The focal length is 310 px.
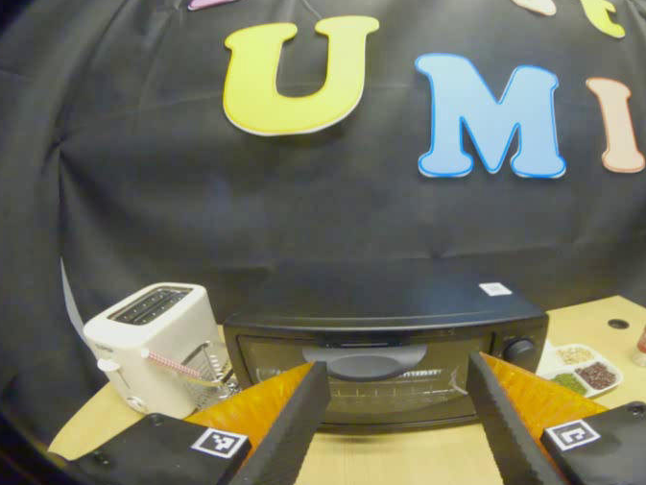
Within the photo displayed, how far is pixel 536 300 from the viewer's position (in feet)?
1.902

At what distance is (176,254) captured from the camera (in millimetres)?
657

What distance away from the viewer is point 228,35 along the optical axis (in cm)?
56.5

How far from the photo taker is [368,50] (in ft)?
1.777

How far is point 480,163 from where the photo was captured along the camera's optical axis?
55.3 centimetres

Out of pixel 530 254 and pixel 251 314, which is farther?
pixel 530 254

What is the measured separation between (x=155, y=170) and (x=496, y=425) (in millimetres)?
742

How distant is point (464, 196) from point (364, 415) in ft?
1.620

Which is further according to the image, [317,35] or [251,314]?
[317,35]

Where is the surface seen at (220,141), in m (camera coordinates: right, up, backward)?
(-0.225, 0.231, -0.589)

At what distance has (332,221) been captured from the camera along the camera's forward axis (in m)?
0.612

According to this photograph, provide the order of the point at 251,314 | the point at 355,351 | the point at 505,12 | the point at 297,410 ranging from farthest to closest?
the point at 505,12 → the point at 251,314 → the point at 355,351 → the point at 297,410

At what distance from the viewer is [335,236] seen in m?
0.619

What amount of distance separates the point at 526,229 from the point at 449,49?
1.638 feet

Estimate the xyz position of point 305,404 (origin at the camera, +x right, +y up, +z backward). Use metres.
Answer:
(-0.011, -0.078, -0.114)

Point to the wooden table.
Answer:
(397, 479)

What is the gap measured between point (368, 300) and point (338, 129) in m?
0.394

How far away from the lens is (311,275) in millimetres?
478

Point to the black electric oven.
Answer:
(387, 326)

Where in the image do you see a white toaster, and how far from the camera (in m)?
(156, 345), 0.340 m
